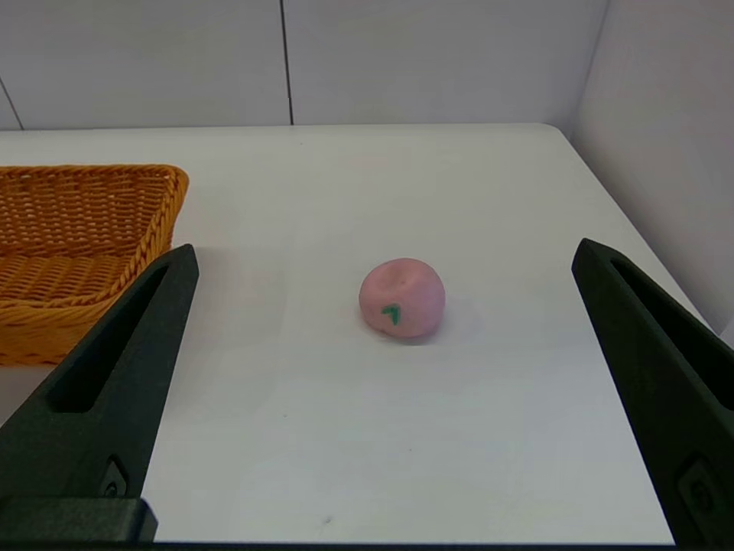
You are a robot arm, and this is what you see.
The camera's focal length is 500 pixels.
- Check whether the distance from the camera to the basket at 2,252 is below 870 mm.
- Yes.
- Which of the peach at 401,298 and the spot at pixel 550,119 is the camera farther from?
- The spot at pixel 550,119 is further away.
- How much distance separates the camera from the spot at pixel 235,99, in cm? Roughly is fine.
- 61 cm from the camera.
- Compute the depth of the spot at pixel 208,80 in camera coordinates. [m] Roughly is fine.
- Depth: 0.59 m.
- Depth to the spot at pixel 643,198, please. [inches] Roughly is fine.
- Its depth is about 22 in.
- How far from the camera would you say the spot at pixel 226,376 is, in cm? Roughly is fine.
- It's about 34 cm away.
